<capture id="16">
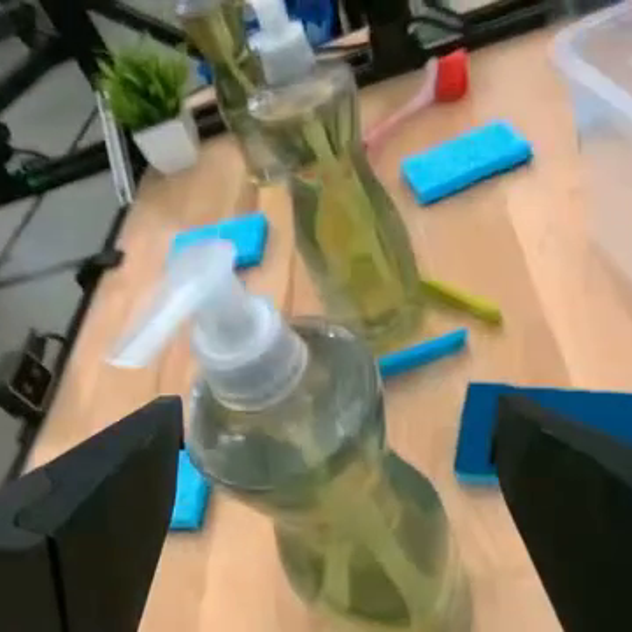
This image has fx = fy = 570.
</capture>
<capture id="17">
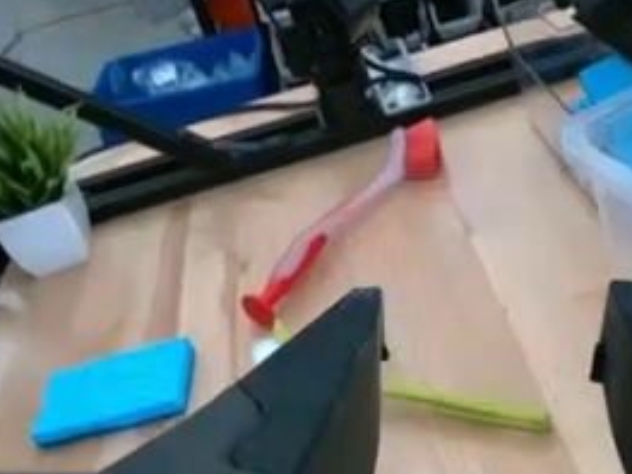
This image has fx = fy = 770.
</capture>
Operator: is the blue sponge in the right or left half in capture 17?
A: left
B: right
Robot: A
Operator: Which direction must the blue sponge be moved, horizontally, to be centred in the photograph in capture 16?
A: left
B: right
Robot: A
